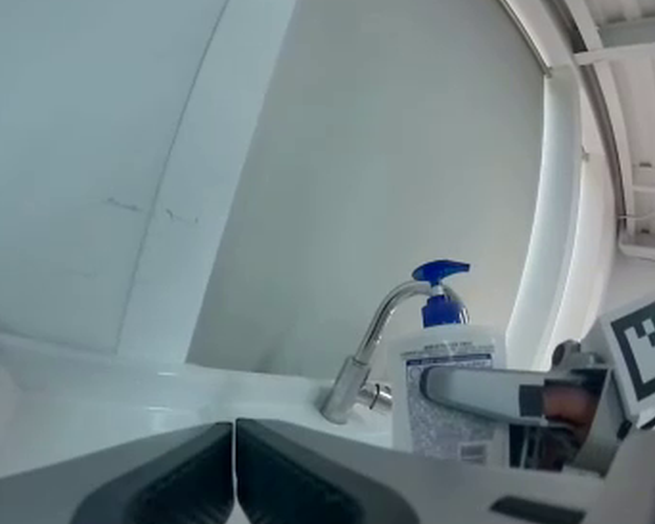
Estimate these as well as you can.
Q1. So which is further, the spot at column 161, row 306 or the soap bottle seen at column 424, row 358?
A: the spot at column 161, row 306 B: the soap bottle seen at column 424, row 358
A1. A

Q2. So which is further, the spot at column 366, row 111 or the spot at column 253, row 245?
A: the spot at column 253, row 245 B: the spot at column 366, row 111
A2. B

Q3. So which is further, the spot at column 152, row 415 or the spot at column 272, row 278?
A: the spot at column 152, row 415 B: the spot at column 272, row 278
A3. B

